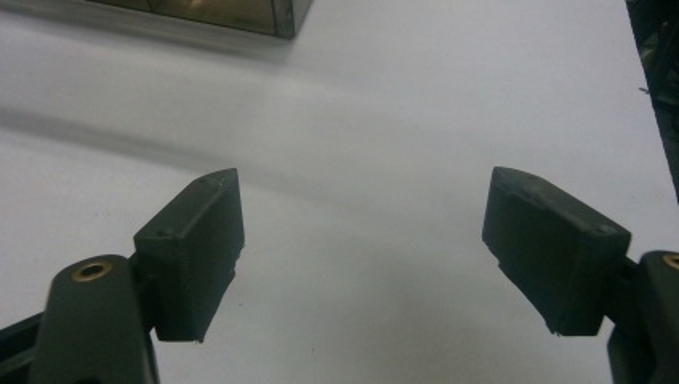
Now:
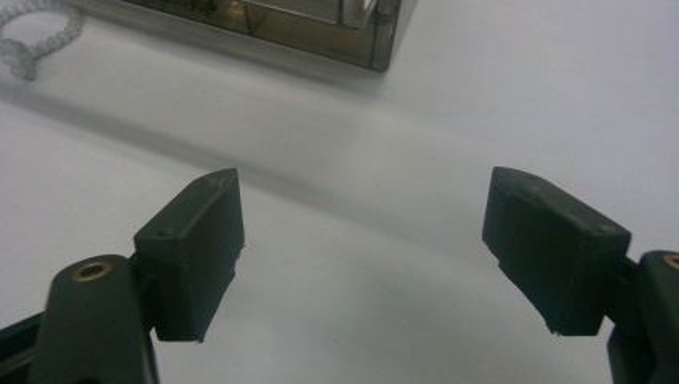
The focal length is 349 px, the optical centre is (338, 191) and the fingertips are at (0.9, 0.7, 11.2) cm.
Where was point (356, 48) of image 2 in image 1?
[259, 16]
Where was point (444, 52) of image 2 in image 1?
[354, 14]
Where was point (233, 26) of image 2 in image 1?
[133, 4]
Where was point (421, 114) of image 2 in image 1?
[331, 77]
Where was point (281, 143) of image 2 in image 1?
[188, 118]
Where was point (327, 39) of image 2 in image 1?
[233, 10]
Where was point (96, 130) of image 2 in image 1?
out of view
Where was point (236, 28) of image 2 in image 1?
[136, 6]
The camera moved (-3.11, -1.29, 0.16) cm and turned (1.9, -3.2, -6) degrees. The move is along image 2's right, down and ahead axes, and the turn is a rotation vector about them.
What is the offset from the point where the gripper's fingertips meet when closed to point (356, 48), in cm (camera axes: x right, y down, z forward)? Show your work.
In image 1: (259, 16)
Lens distortion: small
With the camera's turn undone = (259, 16) rotated by (-1.9, 3.2, 6) degrees = (298, 26)
Disparity in x = 298 − 356 = -58 px
Pixels from centre = 298 − 338 = -40 px
Depth = (focal length × move right − pixels from centre × move ahead) / disparity = (349 × (-3.11) − (-40) × 0.16) / (-58) = (-1085.39 − (-6.4)) / (-58) = -1078.99 / (-58) = 18.6 cm
Right of the camera = (x − centre x) × depth / focal length = (356 − 338) × 18.6 / 349 = 1.0 cm
Down from the camera = (y − centre y) × depth / focal length = (48 − 191) × 18.6 / 349 = -7.6 cm
Offset = (right, down, depth) − fingertips = (1.0, -7.6, 18.6) − (0.9, 0.7, 11.2) = (0.1, -8.3, 7.4) cm
Would closing now pinch that exact spot? no
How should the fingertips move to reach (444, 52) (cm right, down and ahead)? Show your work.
In image 1: (354, 14)
Lens distortion: small
With the camera's turn undone = (354, 14) rotated by (-1.9, 3.2, 6) degrees = (391, 31)
Disparity in x = 391 − 444 = -53 px
Pixels from centre = 391 − 338 = 53 px
Depth = (focal length × move right − pixels from centre × move ahead) / disparity = (349 × (-3.11) − 53 × 0.16) / (-53) = (-1085.39 − 8.48) / (-53) = -1093.87 / (-53) = 20.6 cm
Right of the camera = (x − centre x) × depth / focal length = (444 − 338) × 20.6 / 349 = 6.3 cm
Down from the camera = (y − centre y) × depth / focal length = (52 − 191) × 20.6 / 349 = -8.2 cm
Offset = (right, down, depth) − fingertips = (6.3, -8.2, 20.6) − (0.9, 0.7, 11.2) = (5.4, -8.9, 9.4) cm
Would closing now pinch that exact spot? no
